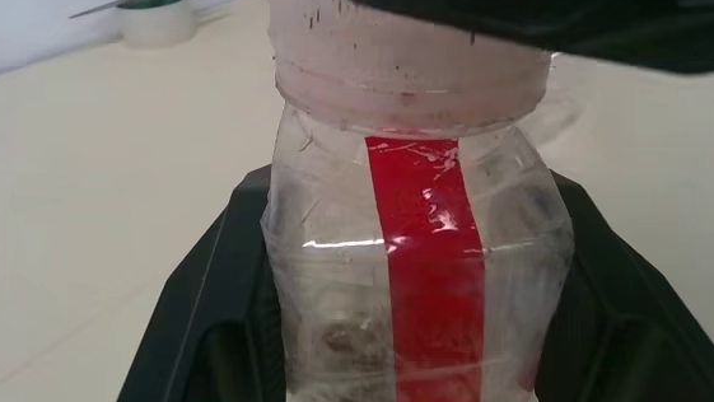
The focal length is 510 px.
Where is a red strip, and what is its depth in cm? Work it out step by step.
Position in the image: (433, 242)
Edges: (391, 284), (484, 274)
Apparent span = sqrt((484 - 391)^2 + (284 - 274)^2) = 94 px
Actual span: about 1.1 cm
Distance from the camera = focal length * actual span / apparent span = 510 * 1.1 / 94 = 6.0 cm
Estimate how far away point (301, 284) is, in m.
0.061
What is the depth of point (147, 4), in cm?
56.2
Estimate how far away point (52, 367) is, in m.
0.217
